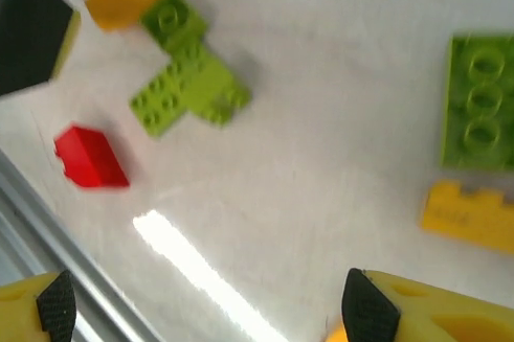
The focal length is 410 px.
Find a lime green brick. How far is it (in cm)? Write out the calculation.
Pixel: (489, 68)
Edge pixels: (482, 168), (490, 36)
Size in pixels = √((490 − 482)² + (168 − 36)²) = 132 px
True size ≈ 6.2 cm
Depth = focal length × true size / size in pixels = 410 × 6.2 / 132 = 19.3 cm
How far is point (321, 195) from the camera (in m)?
0.227
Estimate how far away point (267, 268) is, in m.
0.233
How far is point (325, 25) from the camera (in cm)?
24.0
